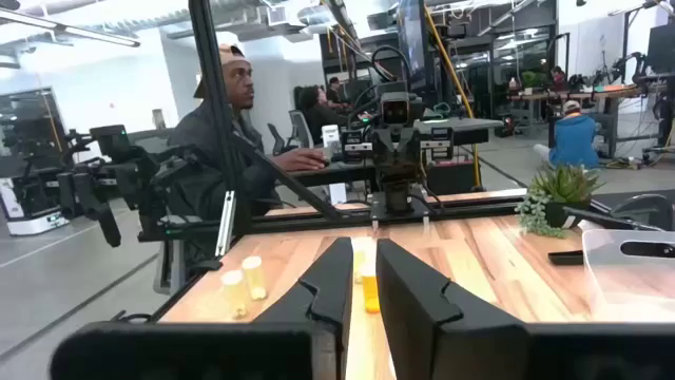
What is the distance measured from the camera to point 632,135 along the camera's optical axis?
3685 millimetres

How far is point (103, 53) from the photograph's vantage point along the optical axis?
439.6cm

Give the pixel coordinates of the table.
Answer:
(306,260)

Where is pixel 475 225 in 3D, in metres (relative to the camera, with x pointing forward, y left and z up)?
(0.673, -0.275, -0.066)

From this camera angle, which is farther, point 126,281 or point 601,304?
point 126,281

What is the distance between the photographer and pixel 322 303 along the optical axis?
0.211ft

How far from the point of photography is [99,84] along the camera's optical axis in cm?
443.8

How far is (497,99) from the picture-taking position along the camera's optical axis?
4.595 metres

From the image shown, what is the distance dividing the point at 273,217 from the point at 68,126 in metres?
4.987

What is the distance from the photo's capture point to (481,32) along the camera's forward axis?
4.492 meters

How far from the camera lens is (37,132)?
4193mm

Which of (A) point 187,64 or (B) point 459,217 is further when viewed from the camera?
(A) point 187,64

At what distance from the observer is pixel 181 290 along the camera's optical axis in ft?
1.855

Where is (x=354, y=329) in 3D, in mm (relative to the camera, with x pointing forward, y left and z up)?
(413, -24, -166)

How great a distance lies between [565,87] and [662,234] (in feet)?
15.898

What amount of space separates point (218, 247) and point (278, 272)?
182 mm
